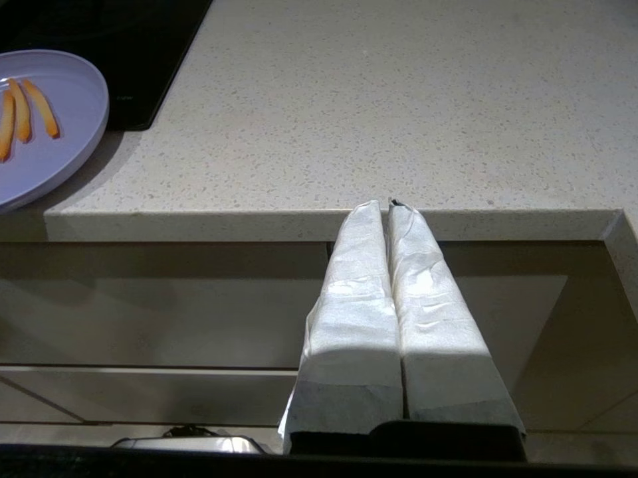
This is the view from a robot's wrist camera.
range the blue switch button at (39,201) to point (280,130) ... not in frame
plate in view ... yes
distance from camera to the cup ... not in frame
